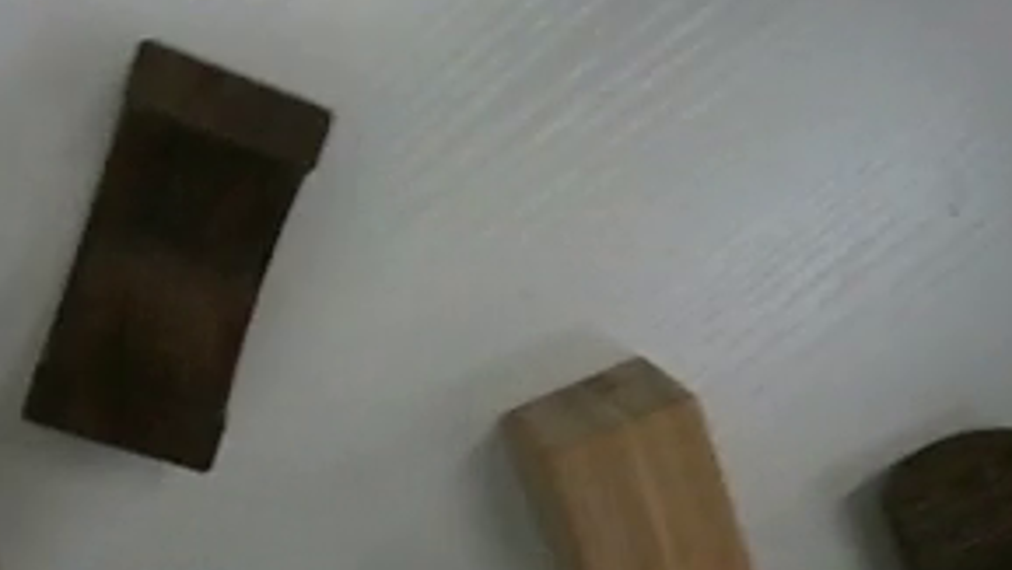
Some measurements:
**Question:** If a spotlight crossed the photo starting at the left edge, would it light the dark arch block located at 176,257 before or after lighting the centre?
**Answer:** before

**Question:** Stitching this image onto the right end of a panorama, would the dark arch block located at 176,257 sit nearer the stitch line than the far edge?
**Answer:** yes

